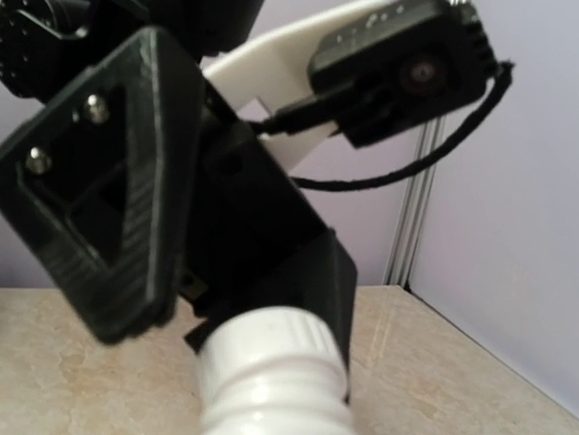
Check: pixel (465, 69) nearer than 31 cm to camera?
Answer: yes
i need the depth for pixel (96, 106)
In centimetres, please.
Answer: 12.1
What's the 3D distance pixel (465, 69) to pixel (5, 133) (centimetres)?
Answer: 67.5
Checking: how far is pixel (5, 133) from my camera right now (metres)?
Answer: 0.656
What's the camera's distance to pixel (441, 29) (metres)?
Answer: 0.141
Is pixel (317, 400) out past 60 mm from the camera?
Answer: yes
